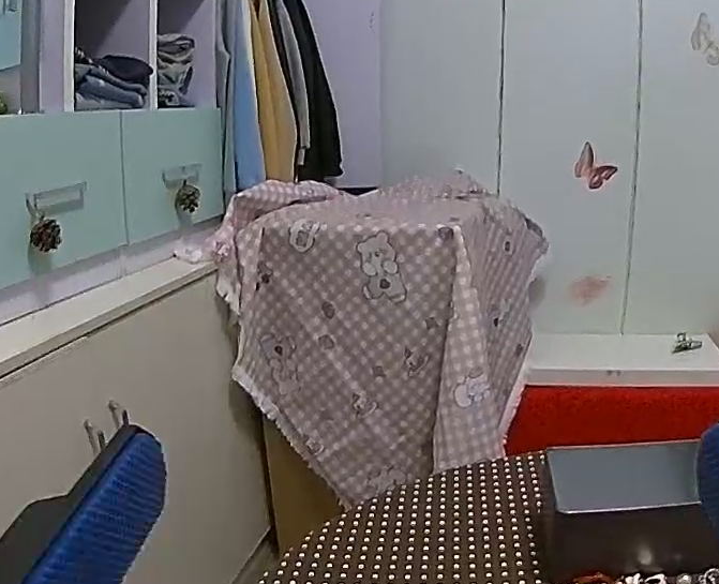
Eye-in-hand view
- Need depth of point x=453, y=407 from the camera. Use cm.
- 116.8 cm
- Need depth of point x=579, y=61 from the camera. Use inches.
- 66.6 in
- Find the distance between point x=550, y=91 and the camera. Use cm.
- 173.5 cm
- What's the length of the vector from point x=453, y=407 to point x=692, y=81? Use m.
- 1.182 m
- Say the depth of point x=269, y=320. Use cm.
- 131.3 cm
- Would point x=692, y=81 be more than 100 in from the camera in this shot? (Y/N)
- N
